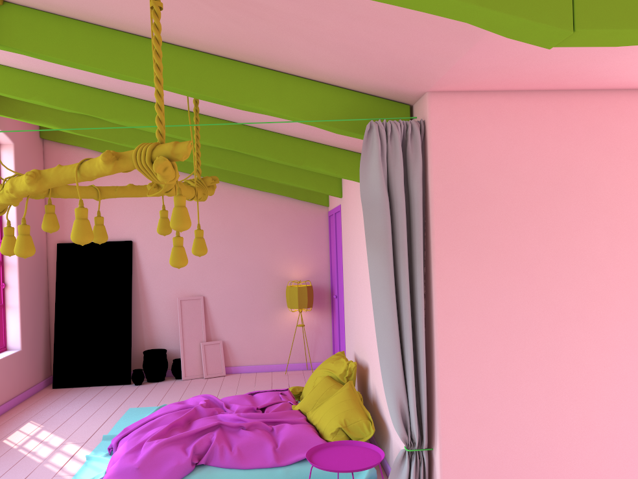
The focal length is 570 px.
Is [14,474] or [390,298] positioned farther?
[14,474]

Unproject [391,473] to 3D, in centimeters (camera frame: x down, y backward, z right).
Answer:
(148, -362, 46)

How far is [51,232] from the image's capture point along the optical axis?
3535 mm

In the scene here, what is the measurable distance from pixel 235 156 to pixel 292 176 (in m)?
0.79

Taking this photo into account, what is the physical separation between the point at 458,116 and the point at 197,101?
1745 mm

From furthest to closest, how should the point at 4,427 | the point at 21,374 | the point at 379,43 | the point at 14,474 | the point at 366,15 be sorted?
the point at 21,374, the point at 4,427, the point at 14,474, the point at 379,43, the point at 366,15

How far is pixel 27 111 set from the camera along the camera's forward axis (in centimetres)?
726

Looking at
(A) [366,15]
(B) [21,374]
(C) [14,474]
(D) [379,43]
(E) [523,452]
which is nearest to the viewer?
(A) [366,15]

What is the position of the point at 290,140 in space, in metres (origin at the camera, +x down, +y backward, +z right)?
(-0.98, -5.71, -0.28)

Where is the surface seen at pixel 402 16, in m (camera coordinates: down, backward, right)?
(-0.97, -2.52, 0.37)

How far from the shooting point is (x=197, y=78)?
3.66 meters

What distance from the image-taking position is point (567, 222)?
3.51 meters

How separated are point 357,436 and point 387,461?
1.22 ft

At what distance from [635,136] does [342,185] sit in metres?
4.30

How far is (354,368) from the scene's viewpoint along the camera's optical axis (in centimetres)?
587

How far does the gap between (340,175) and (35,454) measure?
13.8 feet

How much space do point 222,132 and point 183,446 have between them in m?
2.92

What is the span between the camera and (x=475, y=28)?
2.48 m

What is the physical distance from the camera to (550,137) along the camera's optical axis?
3.50m

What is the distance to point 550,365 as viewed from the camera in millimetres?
3488

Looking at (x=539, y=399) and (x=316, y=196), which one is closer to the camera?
(x=539, y=399)

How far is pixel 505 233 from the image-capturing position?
11.4 feet

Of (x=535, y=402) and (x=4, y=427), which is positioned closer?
(x=535, y=402)
